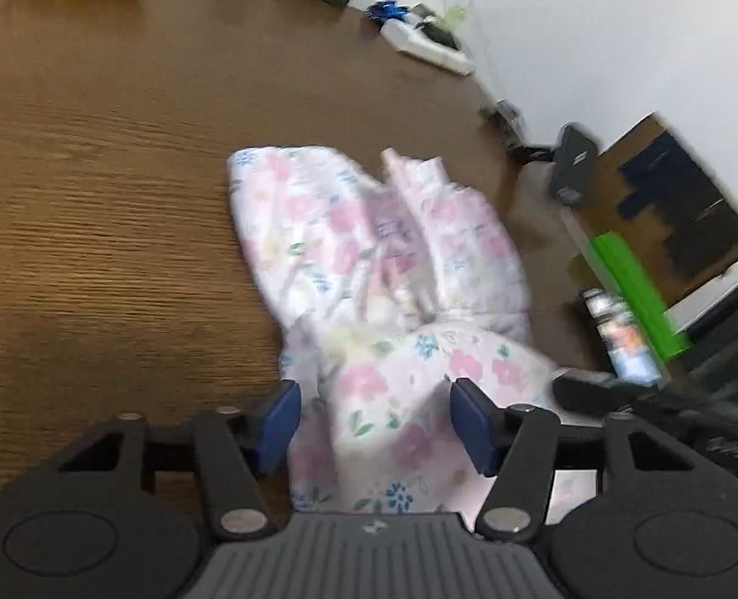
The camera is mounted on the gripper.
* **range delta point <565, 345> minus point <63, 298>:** 171 mm
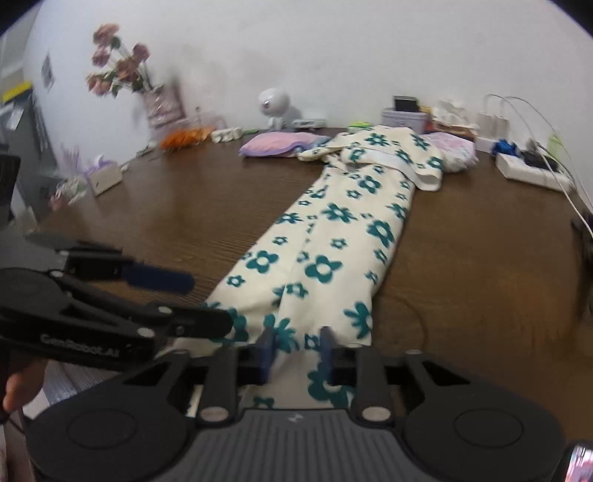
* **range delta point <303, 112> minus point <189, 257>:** 396 mm
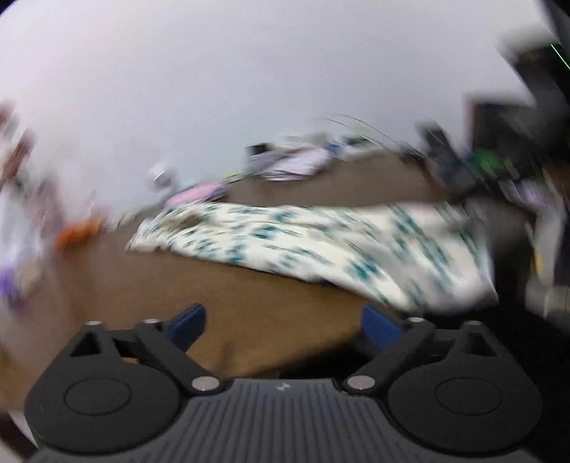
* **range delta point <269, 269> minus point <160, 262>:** -106 mm
